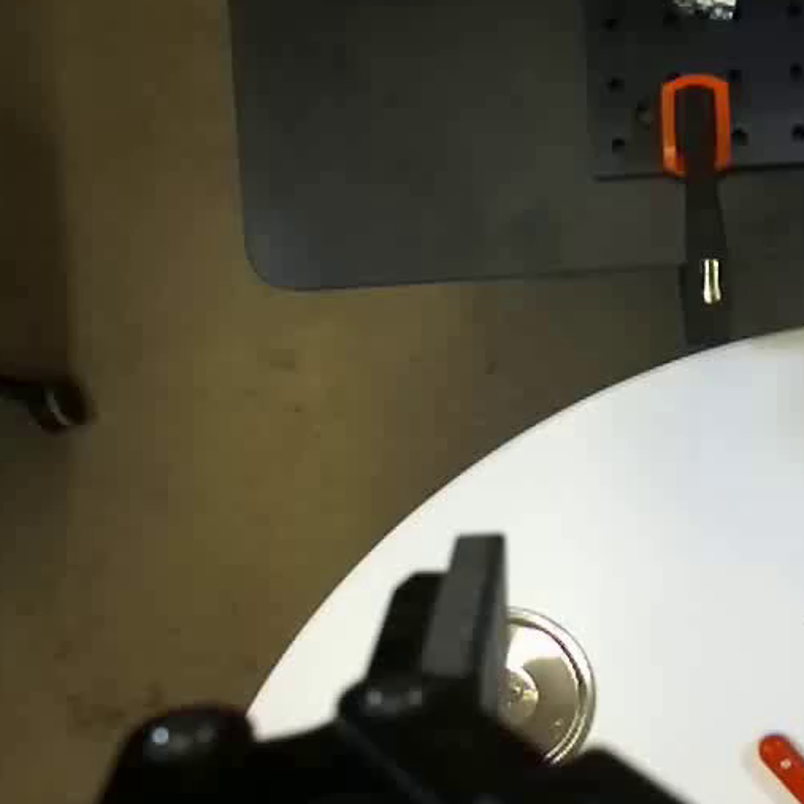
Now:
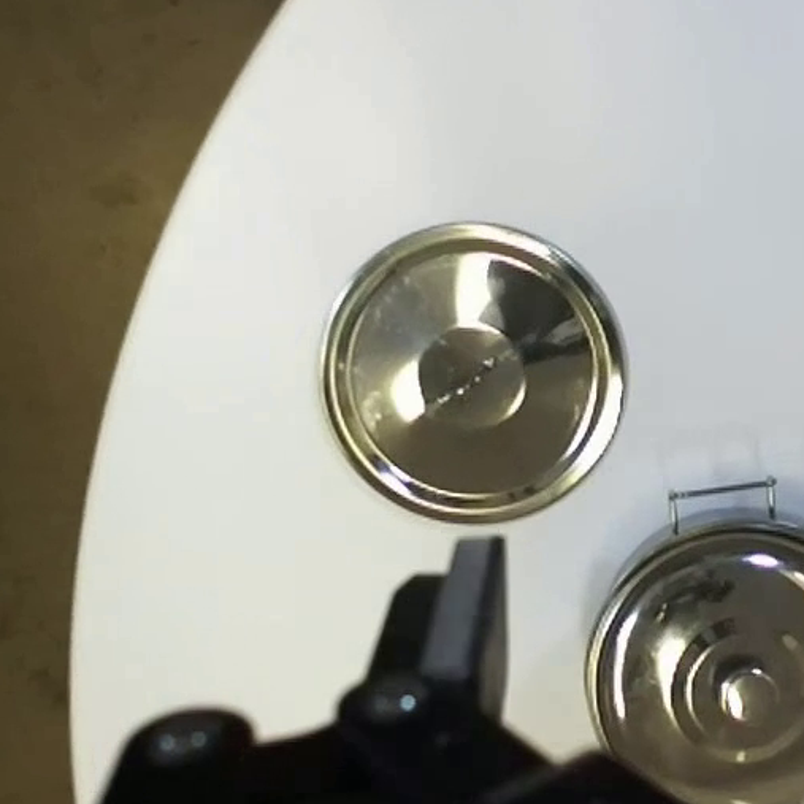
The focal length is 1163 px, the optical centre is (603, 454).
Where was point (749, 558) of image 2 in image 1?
out of view
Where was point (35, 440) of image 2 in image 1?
[150, 518]
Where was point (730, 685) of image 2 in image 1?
out of view
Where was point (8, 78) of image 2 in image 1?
[238, 247]
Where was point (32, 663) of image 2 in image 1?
[75, 693]
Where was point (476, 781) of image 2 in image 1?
on the gripper
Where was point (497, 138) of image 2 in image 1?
[578, 582]
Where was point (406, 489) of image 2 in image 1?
hidden
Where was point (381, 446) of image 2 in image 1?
hidden
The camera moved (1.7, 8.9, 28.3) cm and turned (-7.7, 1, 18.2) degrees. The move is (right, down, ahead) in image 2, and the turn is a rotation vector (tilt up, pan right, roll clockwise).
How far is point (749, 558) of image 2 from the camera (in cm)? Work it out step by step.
Same point in image 1: out of view, so can't triangulate
Depth by eye ≈ 36.1 cm
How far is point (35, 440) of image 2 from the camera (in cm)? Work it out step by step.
Same point in image 1: (150, 518)
Lens distortion: small
Corrected for the turn = (150, 518) rotated by (7.7, -1, -18.2) degrees = (148, 506)
Parallax in x = 148 − 35 = 113 px
Pixels from centre = 148 − 603 = -455 px
Depth = (focal length × move right − pixels from centre × move ahead) ÷ parallax = (1163 × 1.7 − (-455) × 28.3) ÷ 113 = (1977.1 − (-12876.5)) ÷ 113 = 14853.6 ÷ 113 = 131.4 cm
